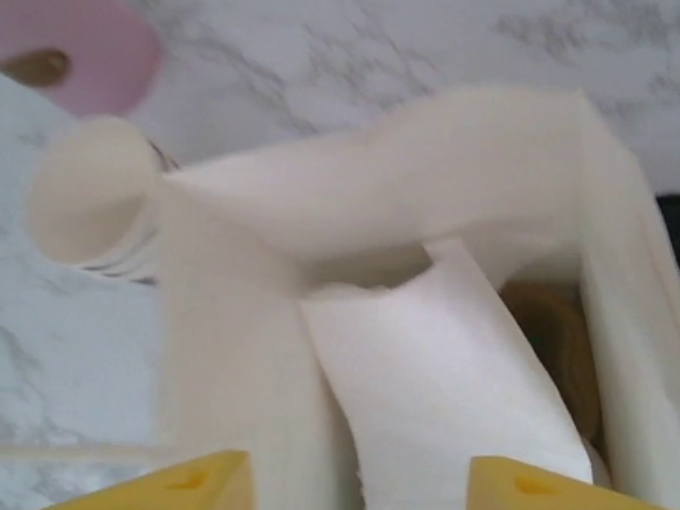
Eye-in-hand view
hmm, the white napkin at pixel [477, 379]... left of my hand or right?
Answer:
right
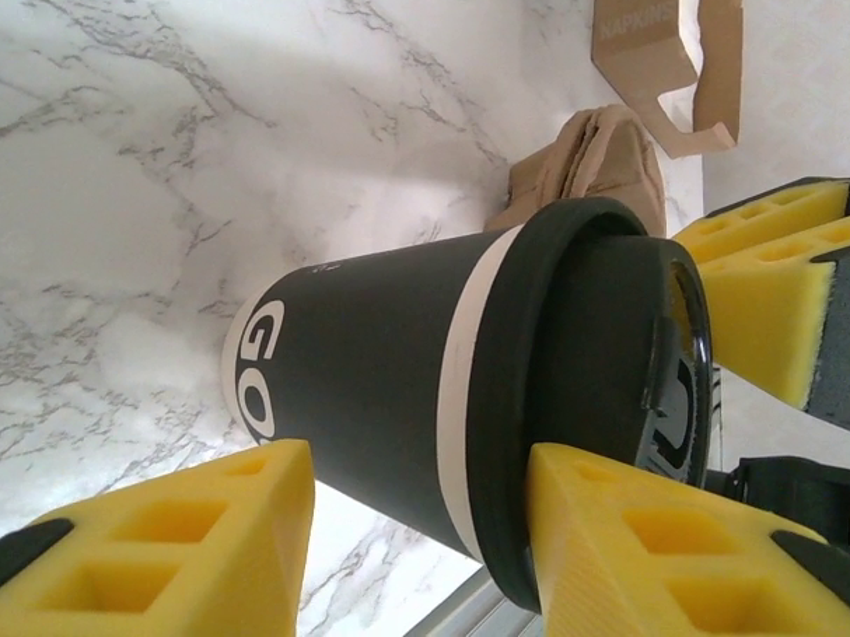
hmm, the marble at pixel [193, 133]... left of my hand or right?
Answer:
left
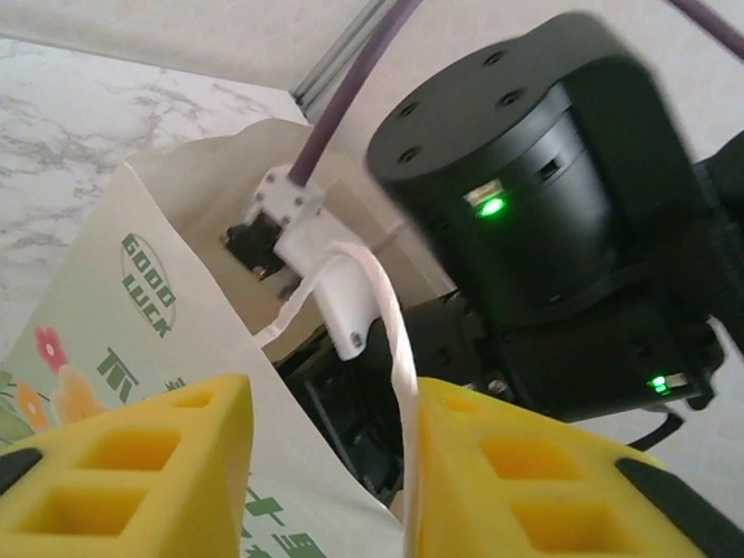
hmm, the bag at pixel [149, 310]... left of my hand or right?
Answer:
left
